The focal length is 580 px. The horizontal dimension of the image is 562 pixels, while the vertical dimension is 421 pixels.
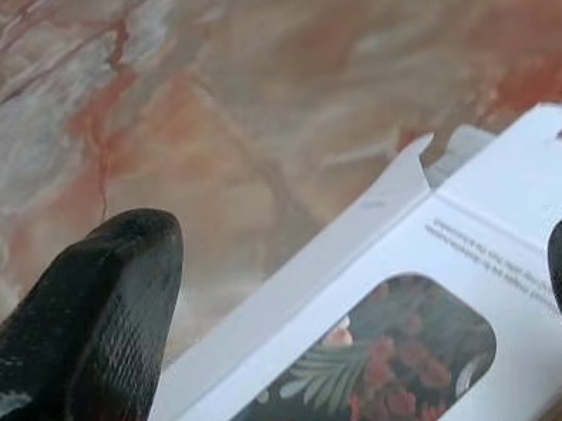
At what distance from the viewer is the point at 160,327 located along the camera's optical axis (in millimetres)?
92

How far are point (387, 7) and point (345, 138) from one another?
96 mm

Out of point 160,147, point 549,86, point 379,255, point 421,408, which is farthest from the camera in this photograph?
point 160,147

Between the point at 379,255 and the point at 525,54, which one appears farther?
the point at 525,54

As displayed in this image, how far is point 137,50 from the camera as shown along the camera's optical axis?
1.379 feet

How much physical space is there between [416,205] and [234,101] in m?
0.171

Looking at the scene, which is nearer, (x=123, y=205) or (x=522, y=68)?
(x=522, y=68)

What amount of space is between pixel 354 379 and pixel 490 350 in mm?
31

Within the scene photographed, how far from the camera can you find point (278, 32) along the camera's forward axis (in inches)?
13.35

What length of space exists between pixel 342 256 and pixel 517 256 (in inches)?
2.27

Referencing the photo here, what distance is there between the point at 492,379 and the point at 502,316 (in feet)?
0.050

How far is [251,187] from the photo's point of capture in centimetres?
25.2

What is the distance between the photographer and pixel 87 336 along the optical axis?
6.2cm

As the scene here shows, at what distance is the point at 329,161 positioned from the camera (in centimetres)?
24.0

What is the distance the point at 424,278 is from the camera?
14.2cm

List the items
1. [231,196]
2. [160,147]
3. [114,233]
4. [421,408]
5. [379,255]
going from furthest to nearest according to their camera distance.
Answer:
[160,147] > [231,196] > [379,255] > [421,408] > [114,233]

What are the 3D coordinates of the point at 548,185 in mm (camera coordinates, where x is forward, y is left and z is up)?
(143, -66, 6)

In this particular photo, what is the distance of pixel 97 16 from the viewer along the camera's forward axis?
20.35 inches

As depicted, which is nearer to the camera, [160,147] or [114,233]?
[114,233]

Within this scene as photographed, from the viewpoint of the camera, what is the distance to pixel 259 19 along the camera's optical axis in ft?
1.187

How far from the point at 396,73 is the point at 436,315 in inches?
6.01

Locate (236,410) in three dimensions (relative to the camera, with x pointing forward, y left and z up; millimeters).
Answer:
(141, 11, -50)

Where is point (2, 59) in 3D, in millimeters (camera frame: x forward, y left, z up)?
(576, 273, 147)
